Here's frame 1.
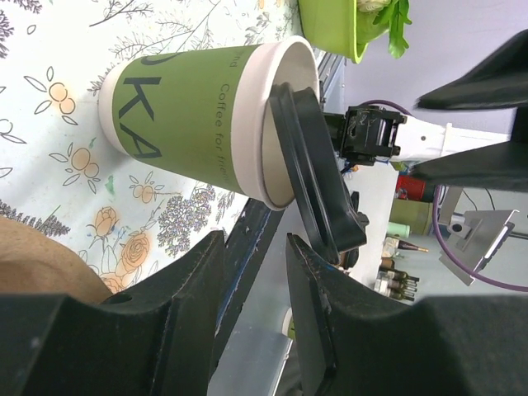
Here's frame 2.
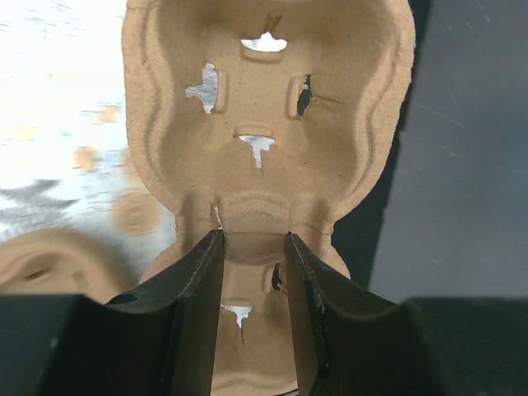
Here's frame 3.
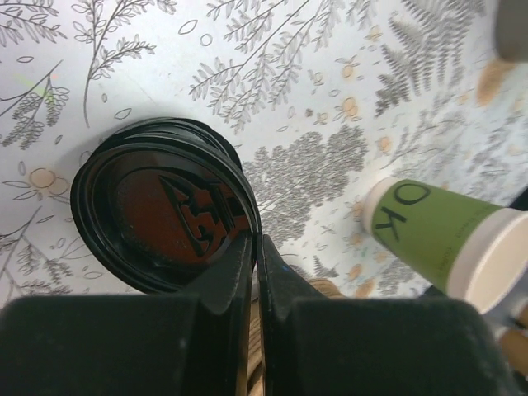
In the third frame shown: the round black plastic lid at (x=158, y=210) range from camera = 16.7 cm.
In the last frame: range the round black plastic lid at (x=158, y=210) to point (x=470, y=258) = 19.8 cm.
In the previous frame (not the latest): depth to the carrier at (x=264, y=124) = 16.6 cm.
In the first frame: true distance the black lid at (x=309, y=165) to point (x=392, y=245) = 275.2 cm.
